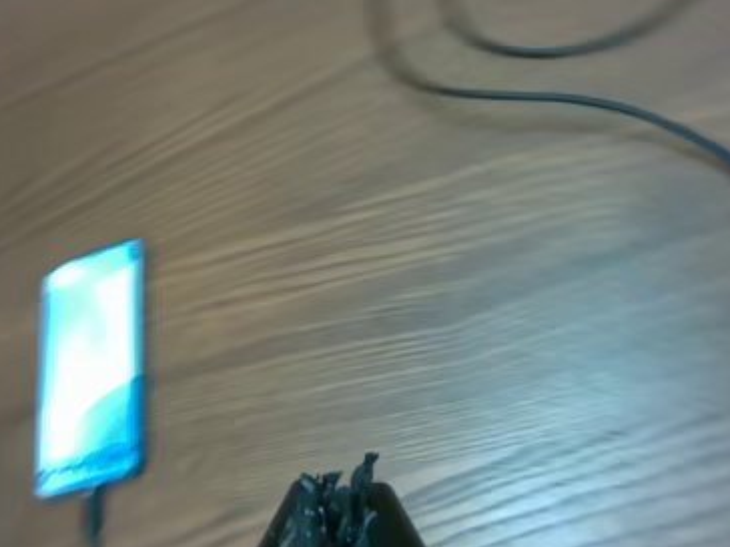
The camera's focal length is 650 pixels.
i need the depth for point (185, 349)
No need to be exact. 41cm.
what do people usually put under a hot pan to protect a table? a trivet
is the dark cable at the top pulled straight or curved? it's lying in a loose curve.
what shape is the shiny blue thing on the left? it's a flat rectangle.
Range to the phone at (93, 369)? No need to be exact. 41cm.
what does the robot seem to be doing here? it's hard to be sure, but the gripper is over a wood-look surface and may be about to handle the blue object or a cable.
